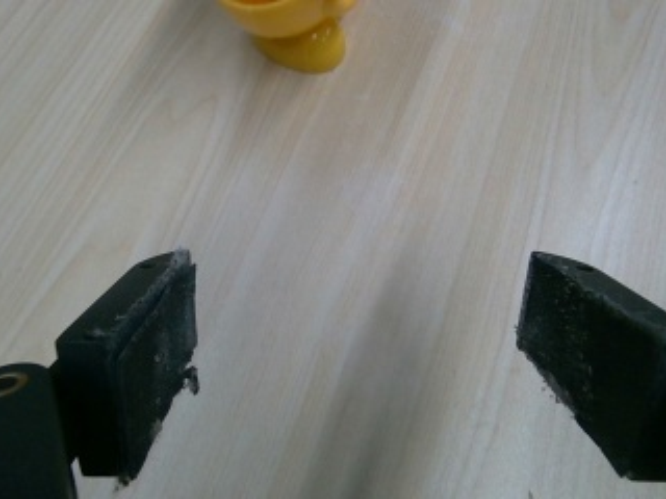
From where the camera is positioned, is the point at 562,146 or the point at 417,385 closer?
the point at 417,385

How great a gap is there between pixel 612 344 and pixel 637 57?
0.190 meters

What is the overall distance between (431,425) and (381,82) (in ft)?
0.492

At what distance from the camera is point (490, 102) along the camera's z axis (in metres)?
0.203

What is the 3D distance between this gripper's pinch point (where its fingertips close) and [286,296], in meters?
0.072

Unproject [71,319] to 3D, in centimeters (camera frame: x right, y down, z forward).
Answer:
(-10.6, 2.8, 18.0)

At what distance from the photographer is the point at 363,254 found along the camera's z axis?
0.604ft

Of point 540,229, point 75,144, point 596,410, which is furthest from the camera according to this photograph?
point 75,144

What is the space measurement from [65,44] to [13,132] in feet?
0.182

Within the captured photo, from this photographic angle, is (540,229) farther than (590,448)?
Yes

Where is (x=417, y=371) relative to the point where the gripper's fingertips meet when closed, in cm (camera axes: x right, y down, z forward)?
(2.5, 3.7, 5.4)

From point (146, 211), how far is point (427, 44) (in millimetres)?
152

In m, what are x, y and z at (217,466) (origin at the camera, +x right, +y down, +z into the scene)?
(-0.042, 0.079, 0.161)

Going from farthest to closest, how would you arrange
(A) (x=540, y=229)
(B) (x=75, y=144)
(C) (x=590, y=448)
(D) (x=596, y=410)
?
(B) (x=75, y=144) > (A) (x=540, y=229) > (C) (x=590, y=448) > (D) (x=596, y=410)

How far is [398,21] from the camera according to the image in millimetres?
222

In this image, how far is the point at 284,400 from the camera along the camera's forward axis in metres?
0.167

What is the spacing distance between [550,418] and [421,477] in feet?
0.163

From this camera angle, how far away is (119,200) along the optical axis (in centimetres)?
19.9

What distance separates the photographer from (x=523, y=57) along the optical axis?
21.0 centimetres

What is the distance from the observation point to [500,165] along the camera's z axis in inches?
7.59

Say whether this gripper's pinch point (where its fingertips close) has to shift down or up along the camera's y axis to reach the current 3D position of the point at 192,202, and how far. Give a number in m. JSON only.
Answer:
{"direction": "up", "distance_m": 0.028}

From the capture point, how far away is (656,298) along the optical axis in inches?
6.72

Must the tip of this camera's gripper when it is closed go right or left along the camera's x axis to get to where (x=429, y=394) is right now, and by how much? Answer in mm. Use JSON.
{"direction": "right", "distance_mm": 29}

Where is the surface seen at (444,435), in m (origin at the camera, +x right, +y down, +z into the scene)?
(0.039, 0.066, 0.160)

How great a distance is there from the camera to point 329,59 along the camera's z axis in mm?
210

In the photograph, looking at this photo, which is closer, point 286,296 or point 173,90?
point 286,296

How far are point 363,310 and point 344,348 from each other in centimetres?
1.6
